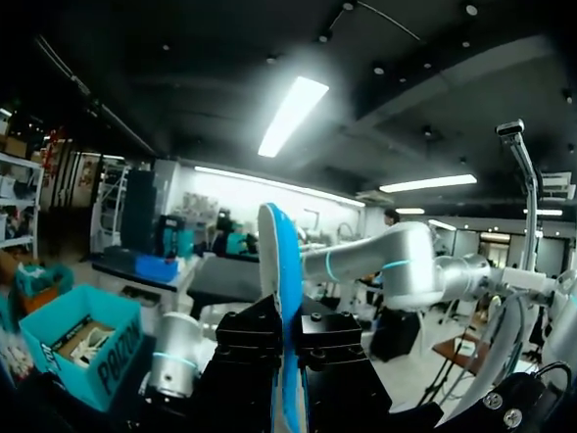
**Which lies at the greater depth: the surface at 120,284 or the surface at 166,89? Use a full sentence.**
Between the surface at 120,284 and the surface at 166,89, the one lying at greater depth is the surface at 166,89.

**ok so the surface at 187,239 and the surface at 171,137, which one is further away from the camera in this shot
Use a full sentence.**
Of the surface at 187,239 and the surface at 171,137, the one with the larger depth is the surface at 171,137.

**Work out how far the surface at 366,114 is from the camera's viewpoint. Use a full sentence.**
From the viewpoint of this photo, the surface at 366,114 is 215 cm away.

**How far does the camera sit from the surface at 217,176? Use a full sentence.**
The camera's distance to the surface at 217,176 comes out to 497 cm.

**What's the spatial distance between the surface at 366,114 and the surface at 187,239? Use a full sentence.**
The vector from the surface at 366,114 to the surface at 187,239 has a length of 243 cm.

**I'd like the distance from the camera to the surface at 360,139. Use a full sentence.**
From the lens, the surface at 360,139 is about 313 cm away.

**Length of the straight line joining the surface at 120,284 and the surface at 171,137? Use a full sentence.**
The surface at 120,284 and the surface at 171,137 are 415 cm apart.

